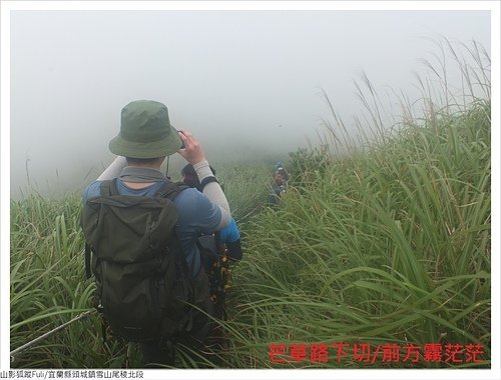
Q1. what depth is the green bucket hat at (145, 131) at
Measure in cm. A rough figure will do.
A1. 173

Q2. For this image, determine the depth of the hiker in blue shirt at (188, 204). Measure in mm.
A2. 1660

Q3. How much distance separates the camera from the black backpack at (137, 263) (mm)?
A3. 1589

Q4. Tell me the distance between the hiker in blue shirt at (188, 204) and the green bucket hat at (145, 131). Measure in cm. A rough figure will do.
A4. 32

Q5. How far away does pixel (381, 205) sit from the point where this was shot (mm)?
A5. 1837

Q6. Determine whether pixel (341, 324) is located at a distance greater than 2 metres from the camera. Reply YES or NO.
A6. NO

